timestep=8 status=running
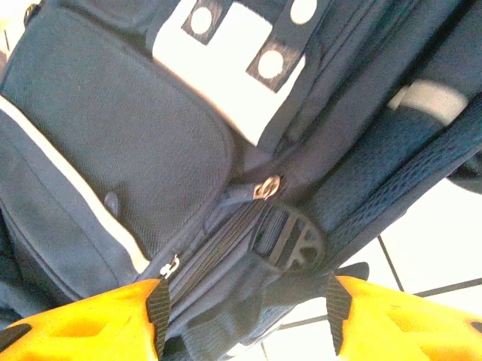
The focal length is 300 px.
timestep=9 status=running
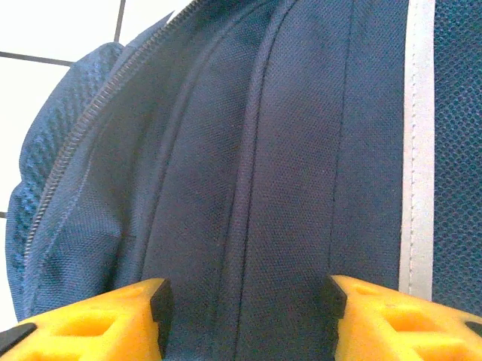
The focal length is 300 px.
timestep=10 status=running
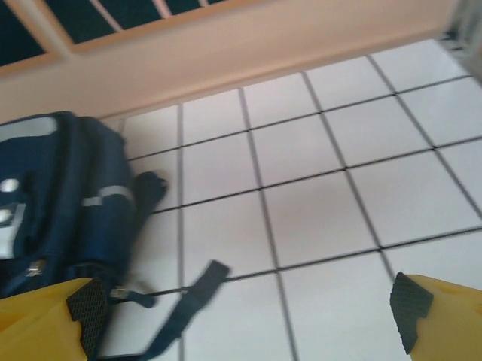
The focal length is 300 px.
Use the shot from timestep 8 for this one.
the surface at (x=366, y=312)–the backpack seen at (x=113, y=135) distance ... 19.1 centimeters
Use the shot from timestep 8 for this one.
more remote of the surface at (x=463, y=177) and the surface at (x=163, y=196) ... the surface at (x=163, y=196)
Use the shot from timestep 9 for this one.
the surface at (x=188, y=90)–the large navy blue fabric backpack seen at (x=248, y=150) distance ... 3.4 centimeters
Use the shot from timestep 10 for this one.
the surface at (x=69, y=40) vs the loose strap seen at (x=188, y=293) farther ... the surface at (x=69, y=40)
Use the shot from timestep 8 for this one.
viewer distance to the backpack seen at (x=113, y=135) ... 20.5 centimeters
